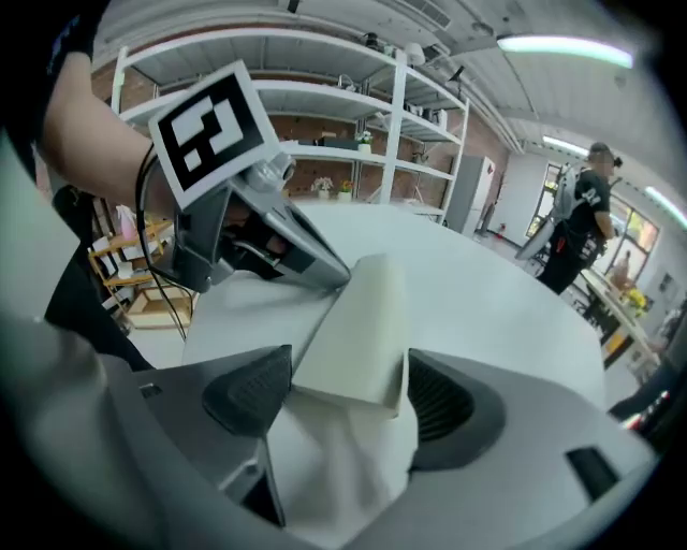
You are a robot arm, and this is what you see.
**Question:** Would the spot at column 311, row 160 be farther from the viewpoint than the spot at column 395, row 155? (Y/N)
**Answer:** Y

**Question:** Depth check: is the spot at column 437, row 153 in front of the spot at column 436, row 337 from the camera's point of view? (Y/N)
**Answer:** N

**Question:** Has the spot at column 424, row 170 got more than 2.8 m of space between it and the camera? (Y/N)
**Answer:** N

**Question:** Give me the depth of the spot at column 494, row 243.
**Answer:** 3.20 m

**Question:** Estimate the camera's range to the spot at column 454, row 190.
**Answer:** 2.20 m

